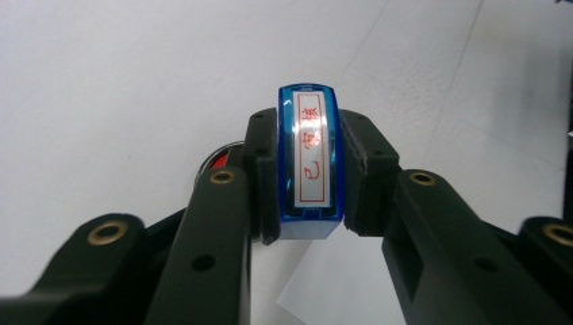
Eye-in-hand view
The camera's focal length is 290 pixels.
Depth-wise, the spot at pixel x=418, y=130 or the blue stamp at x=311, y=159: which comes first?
The blue stamp at x=311, y=159

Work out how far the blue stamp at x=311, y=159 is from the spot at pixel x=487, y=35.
Roughly 334 mm

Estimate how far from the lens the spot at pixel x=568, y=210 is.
Roughly 226 mm

